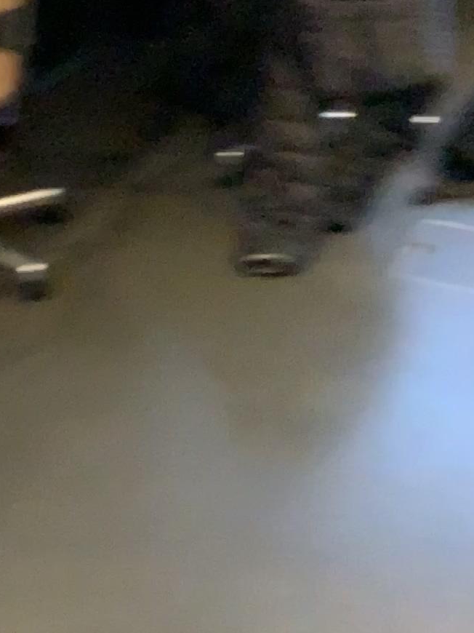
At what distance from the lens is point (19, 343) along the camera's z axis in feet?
7.80

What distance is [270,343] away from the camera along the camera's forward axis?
2397 mm

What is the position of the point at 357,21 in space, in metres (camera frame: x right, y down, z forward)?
(0.26, -0.65, 2.60)

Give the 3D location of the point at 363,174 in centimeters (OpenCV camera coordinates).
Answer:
(29, -33, 271)

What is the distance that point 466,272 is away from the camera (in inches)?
104

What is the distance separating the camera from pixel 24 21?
2.19 m

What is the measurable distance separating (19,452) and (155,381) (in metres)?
0.32

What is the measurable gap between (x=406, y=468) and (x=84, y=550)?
59 cm

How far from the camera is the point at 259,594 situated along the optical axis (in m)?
1.82

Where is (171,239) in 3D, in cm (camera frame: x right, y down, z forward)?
(-15, -18, 274)

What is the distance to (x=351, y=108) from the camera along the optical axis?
2688mm

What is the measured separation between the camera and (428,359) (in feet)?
7.74

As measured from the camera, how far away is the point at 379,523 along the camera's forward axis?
1957mm

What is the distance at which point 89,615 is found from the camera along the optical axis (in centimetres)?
177
